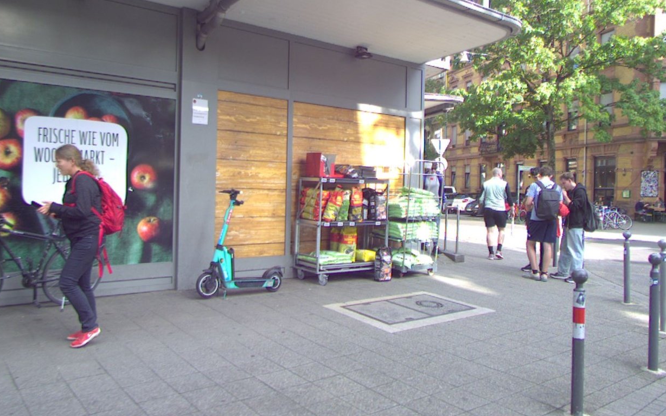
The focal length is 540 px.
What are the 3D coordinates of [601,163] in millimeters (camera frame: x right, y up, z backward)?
(16486, 2703, -34992)

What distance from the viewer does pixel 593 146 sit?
115 ft

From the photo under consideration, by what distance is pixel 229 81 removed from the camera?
691 centimetres

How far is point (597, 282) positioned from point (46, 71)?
8.35 meters

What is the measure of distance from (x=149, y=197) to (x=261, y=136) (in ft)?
5.77

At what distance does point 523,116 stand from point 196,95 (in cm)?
2657

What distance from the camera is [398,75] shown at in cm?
896

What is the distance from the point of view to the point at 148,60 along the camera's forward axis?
617 cm

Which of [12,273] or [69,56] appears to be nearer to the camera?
[12,273]

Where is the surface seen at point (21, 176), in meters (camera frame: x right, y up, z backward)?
(-3.28, 0.31, -5.38)

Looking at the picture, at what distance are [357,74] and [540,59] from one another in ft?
71.1

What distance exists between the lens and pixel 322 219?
24.1 feet

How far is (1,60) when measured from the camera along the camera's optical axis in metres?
5.21

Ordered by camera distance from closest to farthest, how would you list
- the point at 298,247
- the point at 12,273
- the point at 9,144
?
the point at 12,273
the point at 9,144
the point at 298,247

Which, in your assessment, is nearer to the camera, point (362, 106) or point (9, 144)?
point (9, 144)

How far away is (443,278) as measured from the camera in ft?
27.0

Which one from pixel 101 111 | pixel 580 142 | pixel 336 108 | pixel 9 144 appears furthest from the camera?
pixel 580 142

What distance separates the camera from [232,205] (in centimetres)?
621

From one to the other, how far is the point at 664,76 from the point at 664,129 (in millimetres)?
3341

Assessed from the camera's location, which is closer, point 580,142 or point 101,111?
point 101,111

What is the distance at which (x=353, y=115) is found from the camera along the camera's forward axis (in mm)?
8407

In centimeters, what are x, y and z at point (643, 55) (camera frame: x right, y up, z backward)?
(1515, 726, -2781)

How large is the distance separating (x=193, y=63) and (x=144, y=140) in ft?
3.70
